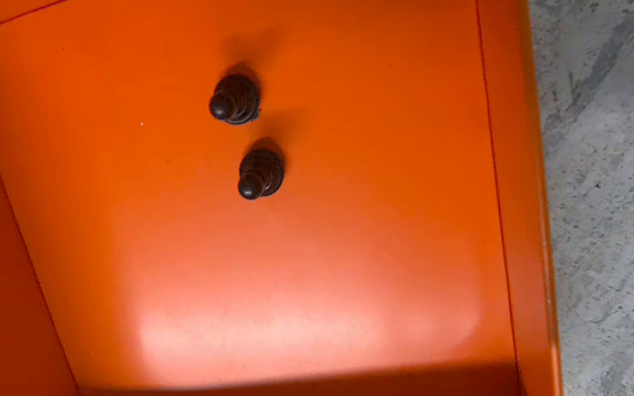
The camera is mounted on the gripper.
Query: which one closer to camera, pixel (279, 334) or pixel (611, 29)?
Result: Pixel (611, 29) is nearer.
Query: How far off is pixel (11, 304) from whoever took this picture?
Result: The camera is 7.0 inches from pixel (11, 304).
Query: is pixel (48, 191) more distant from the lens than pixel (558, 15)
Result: Yes
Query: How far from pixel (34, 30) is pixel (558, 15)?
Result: About 6.8 inches apart.
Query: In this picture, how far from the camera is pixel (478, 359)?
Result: It's roughly 7.3 inches from the lens.
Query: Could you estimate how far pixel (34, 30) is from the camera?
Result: Pixel (34, 30) sits about 6.6 inches away.
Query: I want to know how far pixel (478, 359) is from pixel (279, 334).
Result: ~2.8 inches
